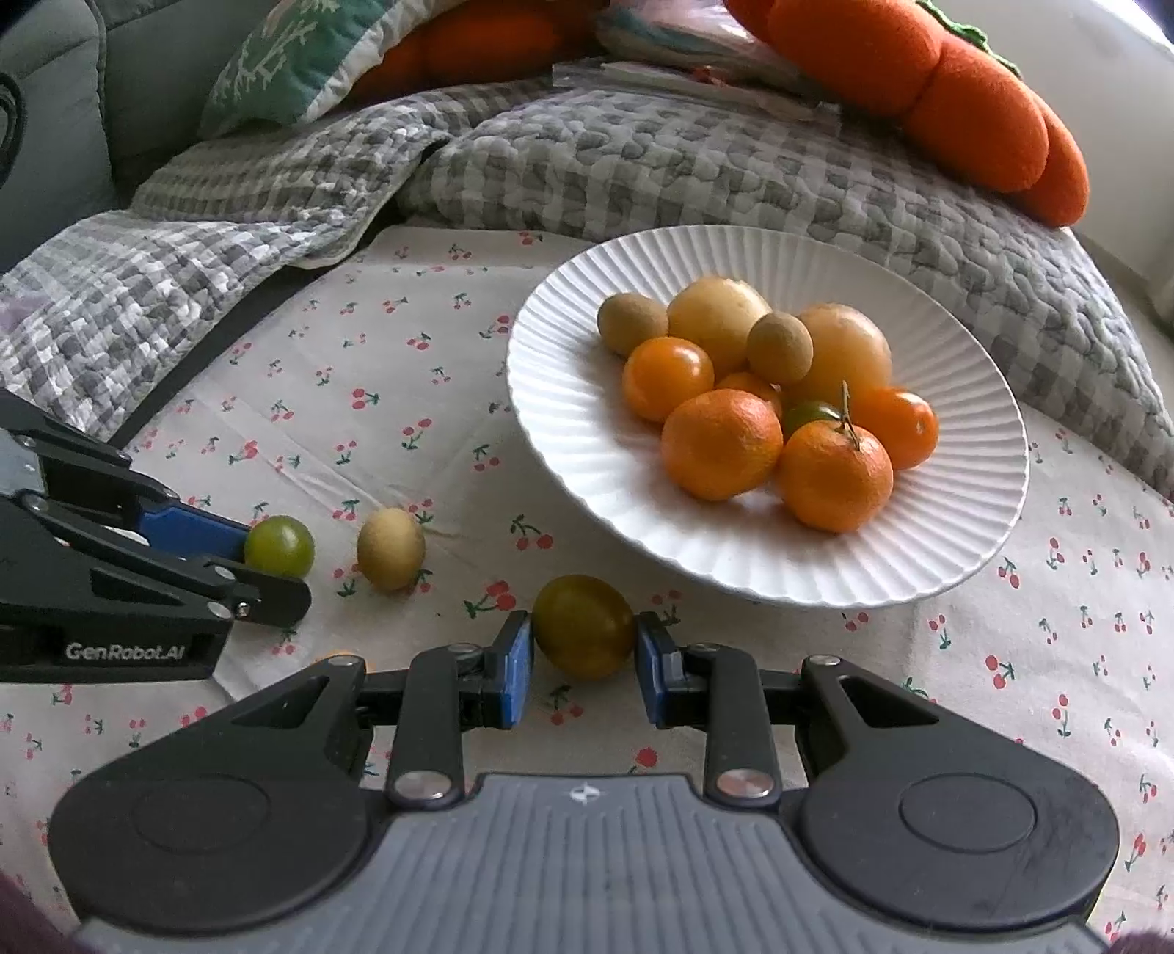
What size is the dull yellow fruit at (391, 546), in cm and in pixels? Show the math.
True size ≈ 2.9 cm
Endpoints: (391, 508), (391, 592)
Apparent size = 592 - 508 = 84 px
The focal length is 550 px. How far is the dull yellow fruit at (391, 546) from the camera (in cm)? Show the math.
Depth = focal length × true size / apparent size = 550 × 2.9 / 84 = 19.0 cm
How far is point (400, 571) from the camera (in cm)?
17.7
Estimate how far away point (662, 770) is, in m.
0.147
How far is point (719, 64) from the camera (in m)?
0.379
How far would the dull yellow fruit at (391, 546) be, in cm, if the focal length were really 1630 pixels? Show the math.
Depth = focal length × true size / apparent size = 1630 × 2.9 / 84 = 56.3 cm
